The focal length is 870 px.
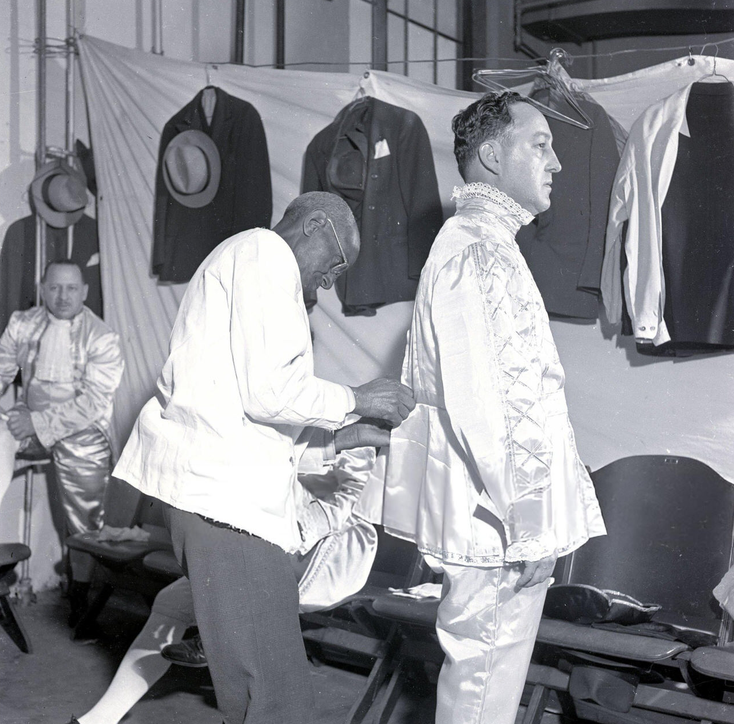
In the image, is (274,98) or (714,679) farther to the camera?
(274,98)

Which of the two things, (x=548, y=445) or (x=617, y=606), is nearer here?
(x=548, y=445)

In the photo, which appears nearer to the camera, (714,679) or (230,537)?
(230,537)

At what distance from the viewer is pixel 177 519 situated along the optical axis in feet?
6.17

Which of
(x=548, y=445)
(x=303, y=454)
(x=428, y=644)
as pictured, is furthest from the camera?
(x=428, y=644)

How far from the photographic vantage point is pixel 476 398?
1.81 meters

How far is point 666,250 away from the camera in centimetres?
242

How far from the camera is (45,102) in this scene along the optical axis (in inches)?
111

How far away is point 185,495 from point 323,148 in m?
1.46

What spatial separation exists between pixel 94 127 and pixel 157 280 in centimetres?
55

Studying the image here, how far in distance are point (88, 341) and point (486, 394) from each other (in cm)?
171

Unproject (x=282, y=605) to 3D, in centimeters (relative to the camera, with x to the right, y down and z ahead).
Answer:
(-18, 52, 185)

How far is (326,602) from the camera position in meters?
2.66

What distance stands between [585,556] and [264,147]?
66.4 inches

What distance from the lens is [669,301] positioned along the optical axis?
2.42m

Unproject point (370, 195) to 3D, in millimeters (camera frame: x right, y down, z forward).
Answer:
(11, -526, 2751)

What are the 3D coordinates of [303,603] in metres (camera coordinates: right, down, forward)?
(-0.19, 0.73, 2.63)

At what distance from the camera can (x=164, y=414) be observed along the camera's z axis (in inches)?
75.1

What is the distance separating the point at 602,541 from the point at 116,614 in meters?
1.75

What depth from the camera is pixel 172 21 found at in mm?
2783

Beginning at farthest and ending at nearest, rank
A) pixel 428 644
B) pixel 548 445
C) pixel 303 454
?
pixel 428 644, pixel 303 454, pixel 548 445

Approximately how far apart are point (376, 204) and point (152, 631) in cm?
147

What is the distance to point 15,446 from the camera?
292 cm
